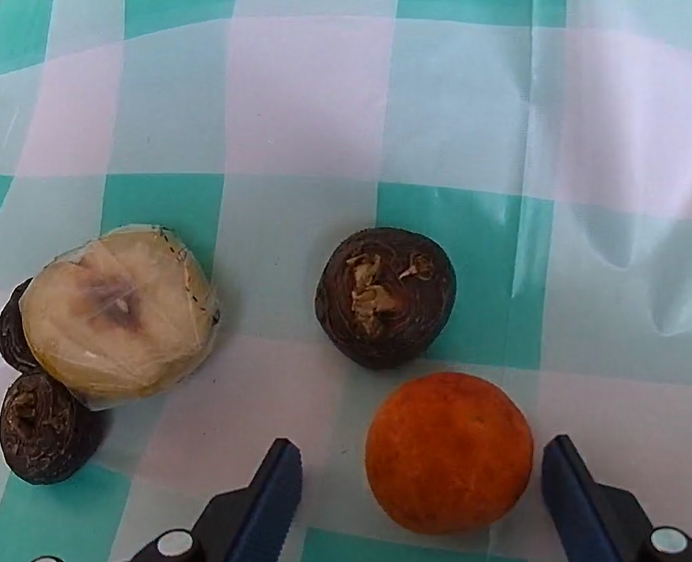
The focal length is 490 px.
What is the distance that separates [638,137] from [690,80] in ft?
0.096

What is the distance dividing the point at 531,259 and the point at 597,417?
0.053 metres

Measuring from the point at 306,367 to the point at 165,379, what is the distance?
4.4cm

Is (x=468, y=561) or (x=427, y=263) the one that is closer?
(x=468, y=561)

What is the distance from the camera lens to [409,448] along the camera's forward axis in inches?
3.73

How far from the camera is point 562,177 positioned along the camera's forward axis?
0.454ft

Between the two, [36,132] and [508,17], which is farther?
[36,132]

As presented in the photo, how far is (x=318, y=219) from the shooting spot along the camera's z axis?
0.527ft

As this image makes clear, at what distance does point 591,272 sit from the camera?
139mm

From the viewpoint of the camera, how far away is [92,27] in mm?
172

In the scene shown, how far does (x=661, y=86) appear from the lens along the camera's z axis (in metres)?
0.121

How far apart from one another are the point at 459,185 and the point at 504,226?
0.019 metres

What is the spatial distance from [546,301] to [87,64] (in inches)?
8.21

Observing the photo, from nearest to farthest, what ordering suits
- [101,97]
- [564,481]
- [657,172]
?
[564,481] < [657,172] < [101,97]

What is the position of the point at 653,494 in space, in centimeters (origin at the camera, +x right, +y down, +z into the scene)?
(8.1, 5.7, 10.1)

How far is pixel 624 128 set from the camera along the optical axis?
128mm

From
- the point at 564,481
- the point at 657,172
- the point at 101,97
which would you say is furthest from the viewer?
the point at 101,97

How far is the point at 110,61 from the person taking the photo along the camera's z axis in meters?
0.173

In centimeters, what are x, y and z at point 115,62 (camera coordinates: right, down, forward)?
(-9.9, -9.2, 17.2)

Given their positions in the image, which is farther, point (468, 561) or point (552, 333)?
point (552, 333)

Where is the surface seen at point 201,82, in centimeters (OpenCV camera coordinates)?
(-5.5, -7.3, 16.4)

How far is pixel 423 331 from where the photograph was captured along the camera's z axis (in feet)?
0.438

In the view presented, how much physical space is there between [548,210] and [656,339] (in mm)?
55
